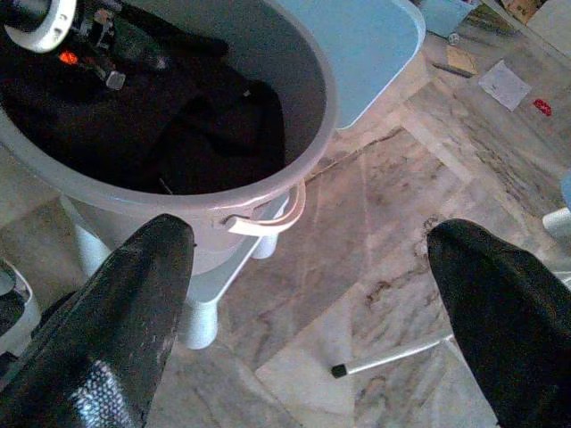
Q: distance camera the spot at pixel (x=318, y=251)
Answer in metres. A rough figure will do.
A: ~0.94m
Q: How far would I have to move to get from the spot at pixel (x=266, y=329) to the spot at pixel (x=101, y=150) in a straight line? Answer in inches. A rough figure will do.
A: ~24in
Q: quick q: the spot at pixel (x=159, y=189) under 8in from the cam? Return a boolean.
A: false
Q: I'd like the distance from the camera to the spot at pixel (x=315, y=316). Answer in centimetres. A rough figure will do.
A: ~86cm
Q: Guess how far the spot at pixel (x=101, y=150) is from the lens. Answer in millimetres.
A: ~316mm
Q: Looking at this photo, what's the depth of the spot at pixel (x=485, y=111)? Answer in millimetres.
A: ~1460mm
